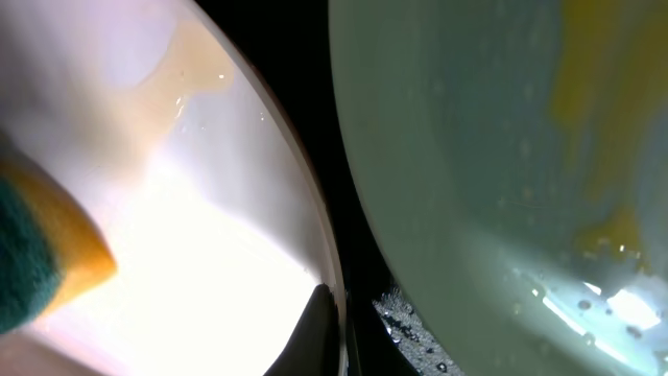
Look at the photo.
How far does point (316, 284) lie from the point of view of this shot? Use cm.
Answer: roughly 10.0 centimeters
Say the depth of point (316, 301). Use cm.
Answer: roughly 8.1 centimeters
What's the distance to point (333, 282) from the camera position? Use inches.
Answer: roughly 3.7 inches
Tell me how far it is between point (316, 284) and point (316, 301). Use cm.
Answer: roughly 1.9 centimeters
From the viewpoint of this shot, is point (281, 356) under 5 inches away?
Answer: yes
